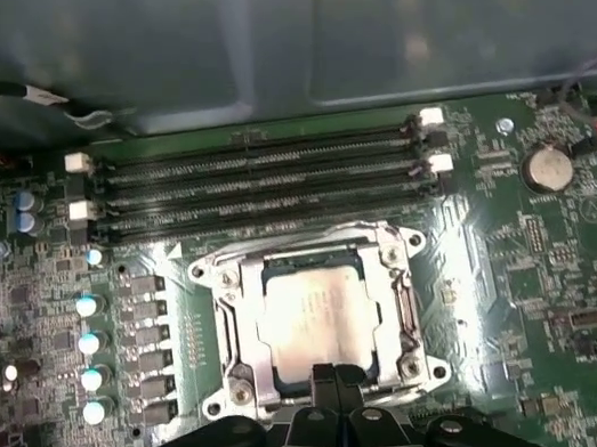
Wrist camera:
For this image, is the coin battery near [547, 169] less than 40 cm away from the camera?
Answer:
Yes
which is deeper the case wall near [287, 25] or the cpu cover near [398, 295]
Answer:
The cpu cover
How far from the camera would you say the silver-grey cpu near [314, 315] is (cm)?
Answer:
About 18.4 cm
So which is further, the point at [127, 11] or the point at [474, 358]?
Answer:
The point at [474, 358]
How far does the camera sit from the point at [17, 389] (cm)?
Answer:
About 18.5 cm
